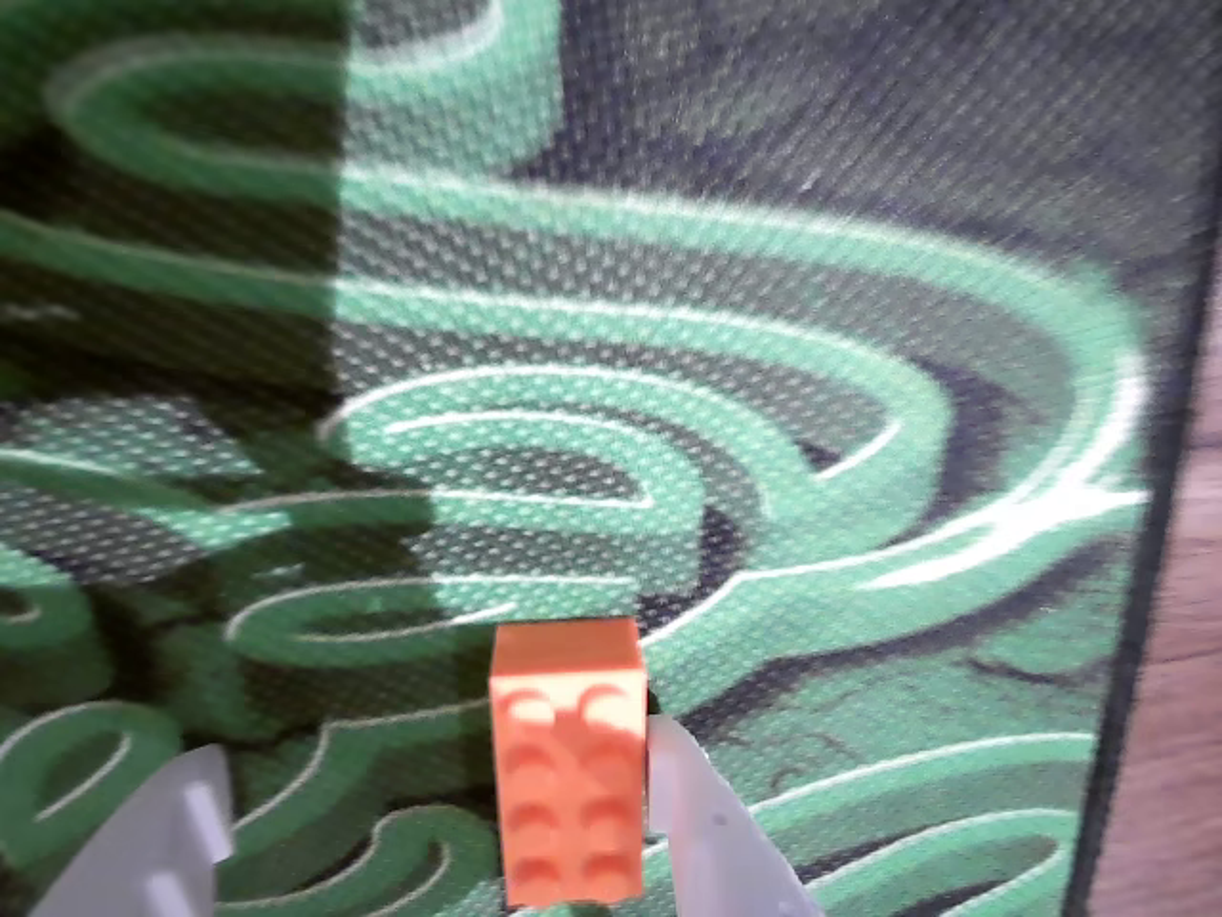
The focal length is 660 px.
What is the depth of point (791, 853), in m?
0.09
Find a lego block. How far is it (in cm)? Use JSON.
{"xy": [566, 686], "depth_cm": 7.2}
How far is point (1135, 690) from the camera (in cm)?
8.9
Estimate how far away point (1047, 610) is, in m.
0.08
